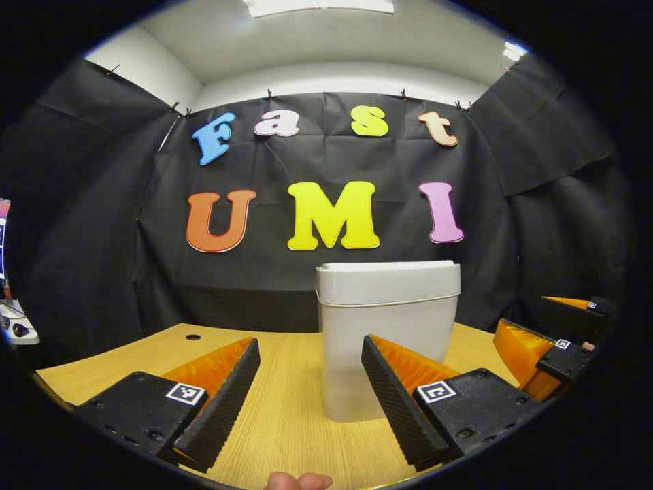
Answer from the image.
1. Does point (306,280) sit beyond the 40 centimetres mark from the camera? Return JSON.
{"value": true}
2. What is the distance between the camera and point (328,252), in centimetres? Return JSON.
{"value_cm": 74.0}
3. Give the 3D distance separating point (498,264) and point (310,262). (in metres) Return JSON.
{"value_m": 0.761}
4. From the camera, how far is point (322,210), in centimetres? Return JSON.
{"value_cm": 75.4}
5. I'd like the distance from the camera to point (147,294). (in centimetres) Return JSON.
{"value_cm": 62.8}
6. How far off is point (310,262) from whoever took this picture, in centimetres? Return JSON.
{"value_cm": 73.1}
